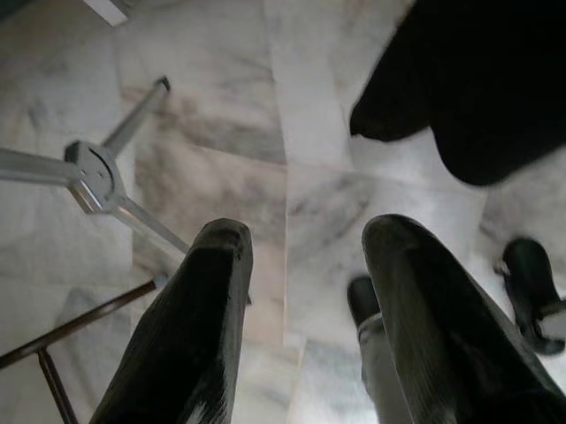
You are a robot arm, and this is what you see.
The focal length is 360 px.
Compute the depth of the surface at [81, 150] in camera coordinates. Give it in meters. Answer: 0.407 meters
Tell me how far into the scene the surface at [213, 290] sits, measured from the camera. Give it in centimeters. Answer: 6.4 centimeters
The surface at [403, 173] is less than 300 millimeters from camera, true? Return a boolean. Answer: False
